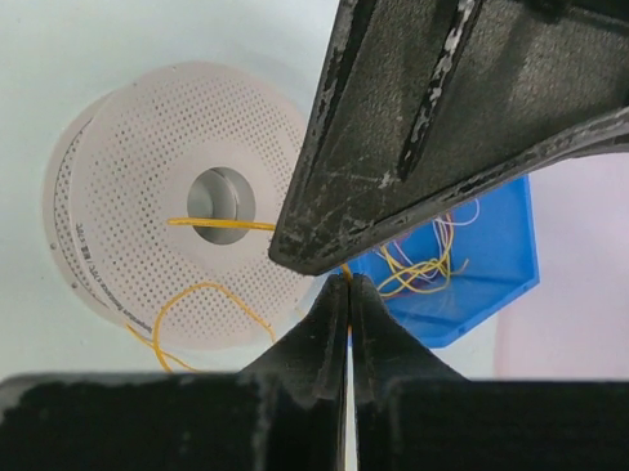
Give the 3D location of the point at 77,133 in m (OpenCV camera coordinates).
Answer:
(-0.161, -0.070, 0.353)

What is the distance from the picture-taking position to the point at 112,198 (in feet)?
1.019

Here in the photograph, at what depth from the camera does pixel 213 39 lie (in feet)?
1.393

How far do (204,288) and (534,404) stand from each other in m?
0.331

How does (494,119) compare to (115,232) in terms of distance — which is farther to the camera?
(115,232)

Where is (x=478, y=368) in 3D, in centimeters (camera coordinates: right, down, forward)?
(23.2, 18.9, 69.9)

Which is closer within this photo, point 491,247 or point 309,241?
point 309,241

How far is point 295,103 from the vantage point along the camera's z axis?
1.578ft

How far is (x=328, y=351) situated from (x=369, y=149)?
45 millimetres

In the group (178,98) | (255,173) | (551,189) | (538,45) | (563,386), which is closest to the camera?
(563,386)

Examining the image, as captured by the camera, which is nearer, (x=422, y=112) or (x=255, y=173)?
(x=422, y=112)

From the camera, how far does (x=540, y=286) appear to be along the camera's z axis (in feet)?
2.291

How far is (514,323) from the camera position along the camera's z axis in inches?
28.36

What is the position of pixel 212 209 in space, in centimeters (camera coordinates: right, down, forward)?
(-7.5, -2.0, 37.9)

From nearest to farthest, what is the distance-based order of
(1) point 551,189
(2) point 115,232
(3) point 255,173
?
(2) point 115,232 → (3) point 255,173 → (1) point 551,189

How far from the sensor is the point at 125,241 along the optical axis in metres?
0.316

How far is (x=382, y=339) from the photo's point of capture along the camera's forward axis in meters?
0.092

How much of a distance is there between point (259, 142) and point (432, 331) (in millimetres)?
240

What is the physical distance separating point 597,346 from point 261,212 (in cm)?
50.7

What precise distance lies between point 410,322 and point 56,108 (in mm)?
355

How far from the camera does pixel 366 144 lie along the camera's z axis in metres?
0.109

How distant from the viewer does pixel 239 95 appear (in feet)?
1.197
